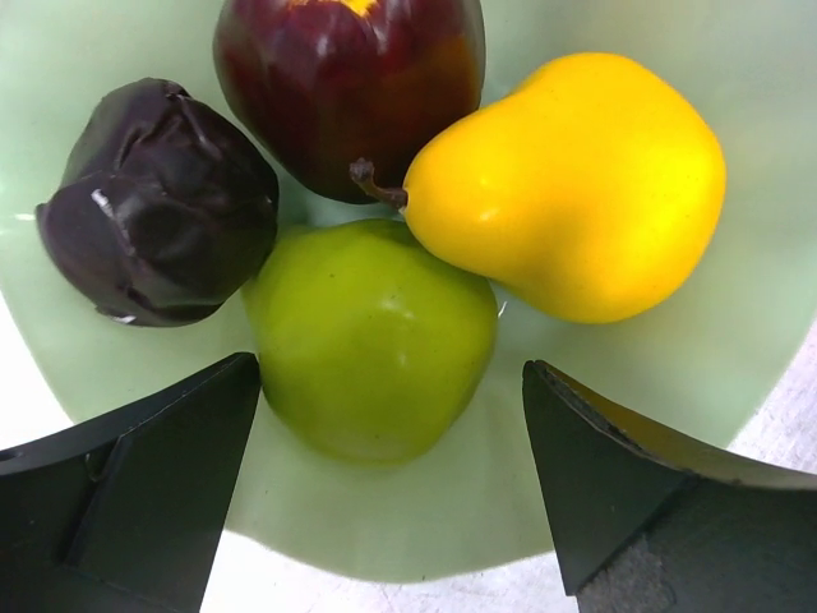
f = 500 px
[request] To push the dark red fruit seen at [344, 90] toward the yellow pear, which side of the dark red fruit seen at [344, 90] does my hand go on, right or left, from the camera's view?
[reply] left
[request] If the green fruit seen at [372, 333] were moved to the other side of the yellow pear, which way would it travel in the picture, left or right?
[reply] right
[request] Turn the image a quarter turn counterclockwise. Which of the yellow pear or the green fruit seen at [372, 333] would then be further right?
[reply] the green fruit
